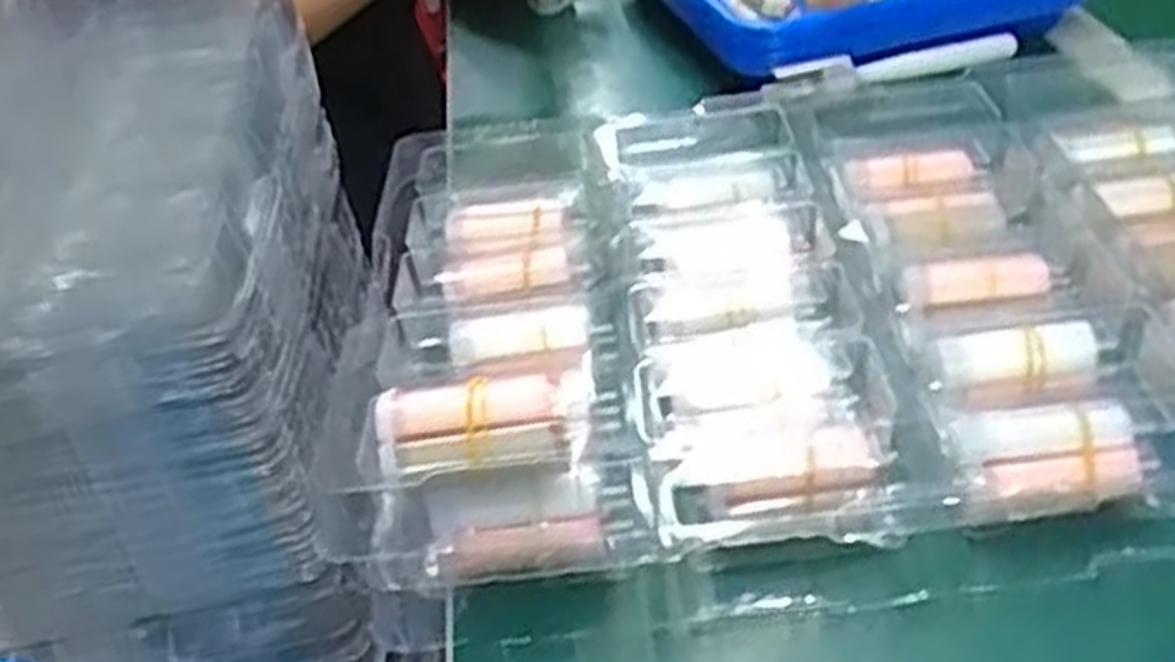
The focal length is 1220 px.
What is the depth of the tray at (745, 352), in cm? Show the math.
Edges: (724, 112), (771, 535)
Physical size ≈ 18.6 cm
Size in the image = √((771 − 724)² + (535 − 112)²) = 426 px
Distance from the camera = focal length × physical size ÷ size in the image = 1220 × 18.6 ÷ 426 = 53.3 cm
